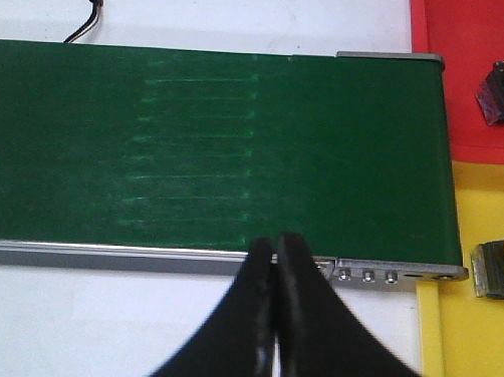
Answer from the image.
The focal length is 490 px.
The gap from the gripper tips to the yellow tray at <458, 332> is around 11.0 in.
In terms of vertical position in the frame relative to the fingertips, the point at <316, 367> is further down.
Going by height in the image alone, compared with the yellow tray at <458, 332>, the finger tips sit higher.
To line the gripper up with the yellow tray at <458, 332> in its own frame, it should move 4.8 in right and 6.9 in down.
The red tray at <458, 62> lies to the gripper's right.
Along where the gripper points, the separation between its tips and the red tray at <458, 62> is 13.6 in.
